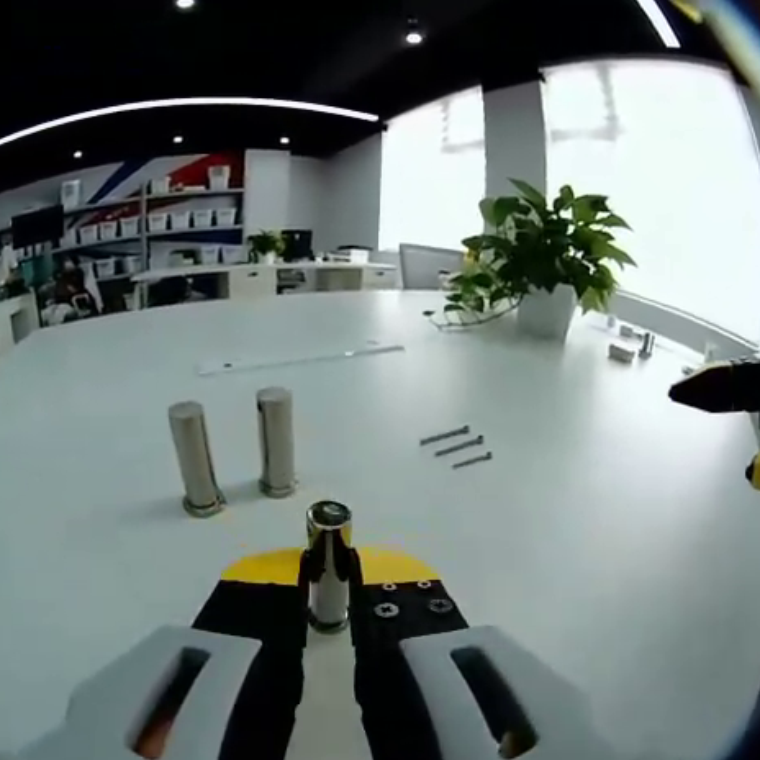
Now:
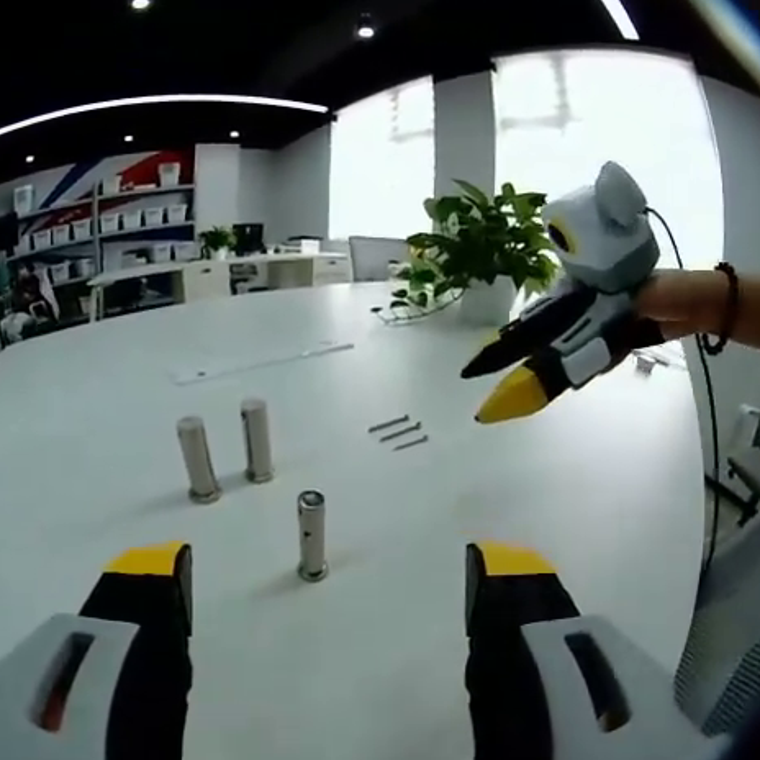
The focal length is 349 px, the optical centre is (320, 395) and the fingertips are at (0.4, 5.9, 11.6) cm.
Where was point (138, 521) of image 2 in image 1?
[132, 528]
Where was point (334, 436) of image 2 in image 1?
[380, 447]
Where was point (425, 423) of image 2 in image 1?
[487, 438]
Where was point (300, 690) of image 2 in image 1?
out of view
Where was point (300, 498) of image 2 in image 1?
[312, 509]
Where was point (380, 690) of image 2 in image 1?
out of view
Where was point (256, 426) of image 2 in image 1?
[275, 424]
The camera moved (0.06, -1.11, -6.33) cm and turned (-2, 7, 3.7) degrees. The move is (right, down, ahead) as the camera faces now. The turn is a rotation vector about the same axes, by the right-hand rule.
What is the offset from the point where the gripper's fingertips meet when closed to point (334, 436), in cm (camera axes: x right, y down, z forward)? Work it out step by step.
Match in image 1: (380, 447)
Lens distortion: small
Without the rotation = (380, 447) rotated by (2, -7, -3.7) degrees = (339, 431)
Shift in x = 339 − 334 = 5 px, too small to triangulate
Estimated depth ≈ 33.2 cm
Right of the camera = (x − centre x) × depth ÷ focal length = (334 − 320) × 33.2 ÷ 349 = 1.3 cm
Down from the camera = (y − centre y) × depth ÷ focal length = (436 − 395) × 33.2 ÷ 349 = 3.9 cm
Offset = (right, down, depth) − fingertips = (1.3, 3.9, 33.2) − (0.4, 5.9, 11.6) = (0.9, -2.0, 21.6) cm
Would the fingertips close on that exact spot? no
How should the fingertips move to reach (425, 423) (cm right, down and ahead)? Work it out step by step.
Match in image 1: (487, 438)
Lens distortion: too large to triangulate
Estimated depth ≈ 35.4 cm
Right of the camera ≈ 11.0 cm
Down from the camera ≈ 3.0 cm
Offset = (right, down, depth) − fingertips = (11.0, 3.0, 35.4) − (0.4, 5.9, 11.6) = (10.6, -2.9, 23.8) cm
Would the fingertips close on that exact spot? no
